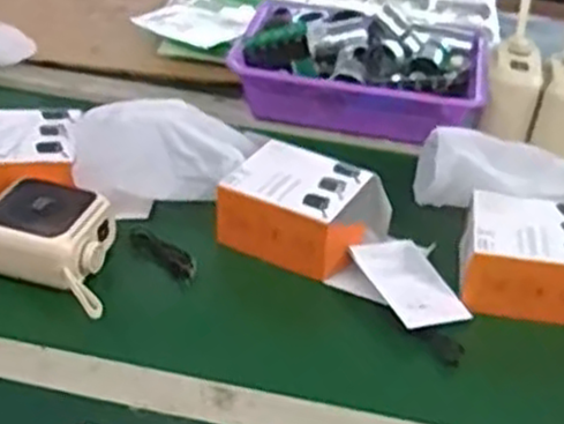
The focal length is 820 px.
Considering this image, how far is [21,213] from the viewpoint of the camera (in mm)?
686

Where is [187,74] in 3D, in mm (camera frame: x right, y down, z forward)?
(-116, -164, 1042)

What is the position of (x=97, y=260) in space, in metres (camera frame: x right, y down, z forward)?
(-0.154, 0.042, 0.689)

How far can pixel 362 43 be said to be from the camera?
0.933 metres

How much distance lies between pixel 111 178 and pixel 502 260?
350mm

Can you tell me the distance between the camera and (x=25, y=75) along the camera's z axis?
101.1cm

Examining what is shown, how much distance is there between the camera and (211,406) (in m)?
0.577

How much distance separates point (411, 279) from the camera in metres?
0.703

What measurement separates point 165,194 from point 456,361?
31.8cm

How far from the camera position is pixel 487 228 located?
0.697 m

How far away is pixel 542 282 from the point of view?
0.672 m

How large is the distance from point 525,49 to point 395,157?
7.19 inches

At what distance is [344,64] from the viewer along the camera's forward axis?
35.99 inches

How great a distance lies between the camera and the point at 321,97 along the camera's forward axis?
90.2 cm

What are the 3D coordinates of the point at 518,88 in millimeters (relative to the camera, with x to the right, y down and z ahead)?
(246, -125, 878)
